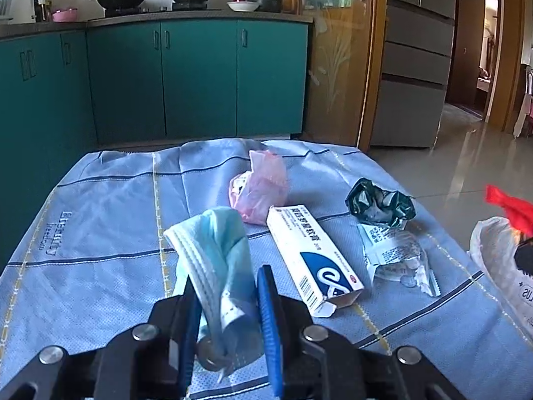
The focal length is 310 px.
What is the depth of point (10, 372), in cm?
16.7
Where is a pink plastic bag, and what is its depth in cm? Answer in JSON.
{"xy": [260, 189], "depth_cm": 33.2}
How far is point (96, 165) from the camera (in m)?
0.450
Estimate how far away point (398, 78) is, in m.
1.618
